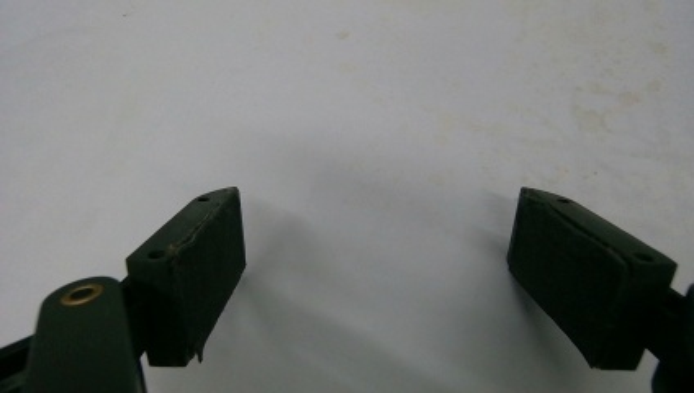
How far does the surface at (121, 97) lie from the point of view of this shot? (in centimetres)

Close to 14.8 centimetres.

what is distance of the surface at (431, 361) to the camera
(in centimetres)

The camera is 9.5 centimetres from the surface at (431, 361).

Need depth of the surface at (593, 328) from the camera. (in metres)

The surface at (593, 328) sits about 0.067 metres away.

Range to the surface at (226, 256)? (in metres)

The surface at (226, 256) sits about 0.084 metres away.

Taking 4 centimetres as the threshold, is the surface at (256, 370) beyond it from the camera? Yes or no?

yes

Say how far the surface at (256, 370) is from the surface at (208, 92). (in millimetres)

~108 millimetres

